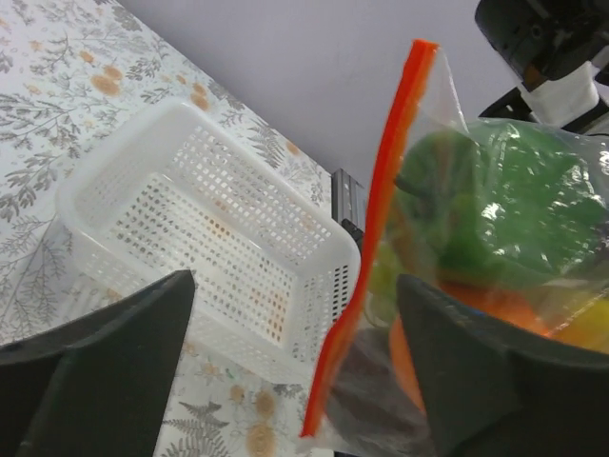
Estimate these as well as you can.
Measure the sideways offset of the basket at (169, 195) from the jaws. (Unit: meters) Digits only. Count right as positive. -0.176
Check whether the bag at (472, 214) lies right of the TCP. yes
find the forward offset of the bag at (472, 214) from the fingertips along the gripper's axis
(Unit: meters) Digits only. 0.016
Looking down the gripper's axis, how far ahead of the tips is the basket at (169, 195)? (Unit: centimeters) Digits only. 28.5
